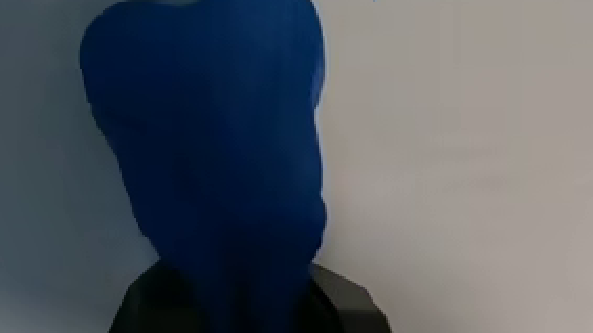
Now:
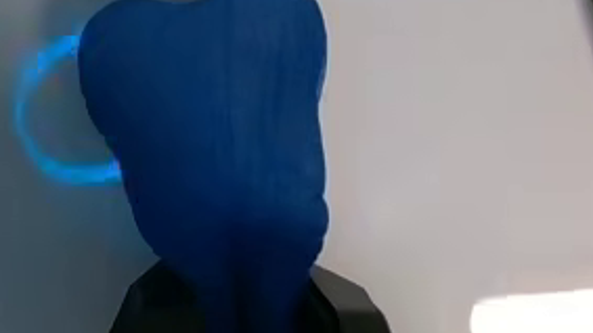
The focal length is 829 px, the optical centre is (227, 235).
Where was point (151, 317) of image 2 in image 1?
on the gripper
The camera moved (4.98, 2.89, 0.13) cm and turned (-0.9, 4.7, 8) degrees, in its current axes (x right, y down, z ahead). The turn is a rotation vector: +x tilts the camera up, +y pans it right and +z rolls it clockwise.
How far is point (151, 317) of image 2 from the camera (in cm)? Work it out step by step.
Same point in image 1: it moves with the camera, so can't triangulate
Estimated depth: about 10.8 cm
